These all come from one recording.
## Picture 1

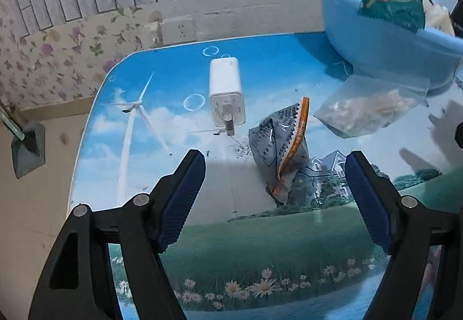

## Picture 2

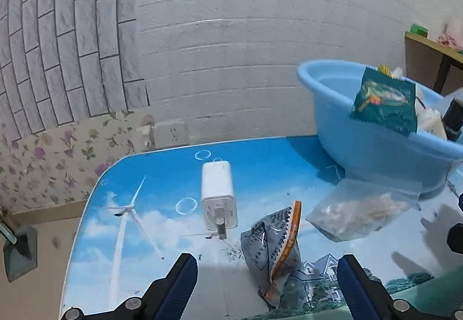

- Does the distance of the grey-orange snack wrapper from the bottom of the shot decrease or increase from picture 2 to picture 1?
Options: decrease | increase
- increase
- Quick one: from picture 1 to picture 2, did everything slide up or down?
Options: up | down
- down
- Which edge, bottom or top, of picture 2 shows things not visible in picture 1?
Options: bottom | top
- top
